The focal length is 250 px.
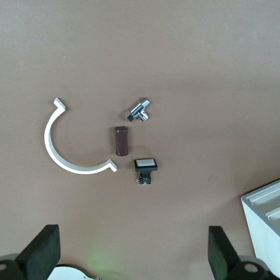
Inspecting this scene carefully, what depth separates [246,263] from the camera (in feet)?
0.352

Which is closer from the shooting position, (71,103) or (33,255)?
(33,255)

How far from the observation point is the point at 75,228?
63.3 cm

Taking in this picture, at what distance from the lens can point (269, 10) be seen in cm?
52.1

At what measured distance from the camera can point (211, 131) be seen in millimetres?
597

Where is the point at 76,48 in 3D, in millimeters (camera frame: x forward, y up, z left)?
(497, 178, 122)

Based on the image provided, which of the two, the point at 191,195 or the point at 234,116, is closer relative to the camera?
the point at 234,116

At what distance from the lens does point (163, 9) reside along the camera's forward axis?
494 mm

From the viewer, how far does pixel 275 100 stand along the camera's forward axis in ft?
1.945

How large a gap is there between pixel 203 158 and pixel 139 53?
11.47 inches

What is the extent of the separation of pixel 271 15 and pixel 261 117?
226mm

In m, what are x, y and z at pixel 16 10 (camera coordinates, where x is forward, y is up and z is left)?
(0.463, 0.233, 0.222)

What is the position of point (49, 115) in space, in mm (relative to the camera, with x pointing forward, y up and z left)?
(532, 52, 187)

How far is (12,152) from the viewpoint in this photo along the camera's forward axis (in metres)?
0.548

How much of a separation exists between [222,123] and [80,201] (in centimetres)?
38.5

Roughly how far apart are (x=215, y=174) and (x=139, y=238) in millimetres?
267

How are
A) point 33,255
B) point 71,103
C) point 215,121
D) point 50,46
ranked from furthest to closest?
1. point 215,121
2. point 71,103
3. point 50,46
4. point 33,255

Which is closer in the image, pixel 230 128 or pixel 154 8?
pixel 154 8

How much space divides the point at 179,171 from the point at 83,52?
347mm

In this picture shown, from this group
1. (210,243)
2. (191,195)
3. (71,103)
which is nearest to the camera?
(210,243)

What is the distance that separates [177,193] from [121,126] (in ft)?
0.756

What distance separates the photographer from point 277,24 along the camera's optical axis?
0.533m

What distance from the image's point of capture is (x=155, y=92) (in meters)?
0.547
